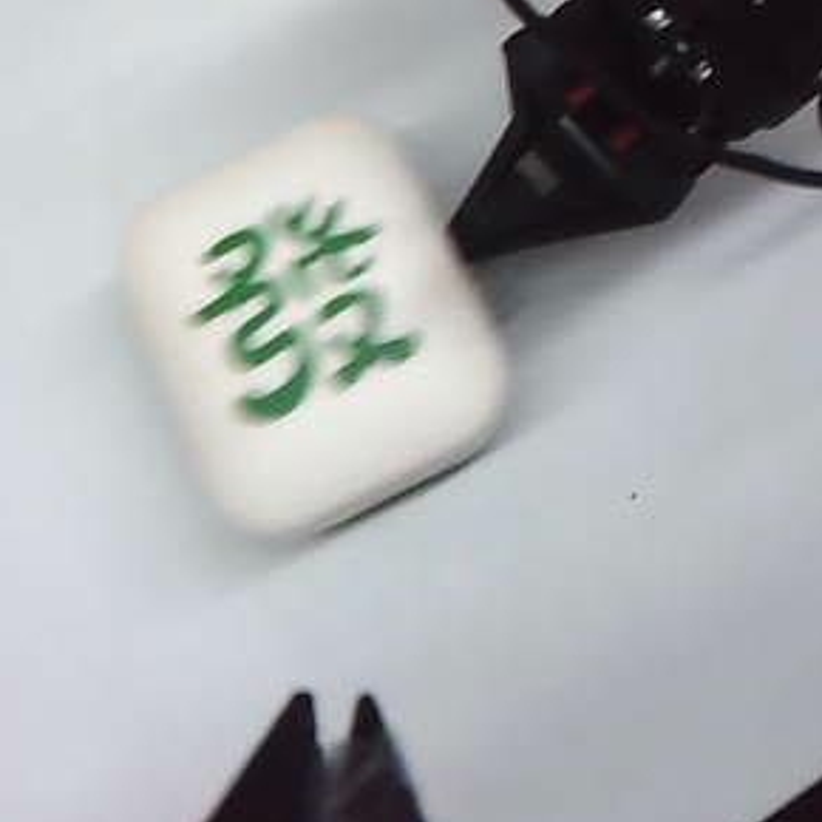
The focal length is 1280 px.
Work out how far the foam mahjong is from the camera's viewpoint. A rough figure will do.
Depth: 336 millimetres.
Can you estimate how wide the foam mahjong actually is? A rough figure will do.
Something like 86 millimetres.
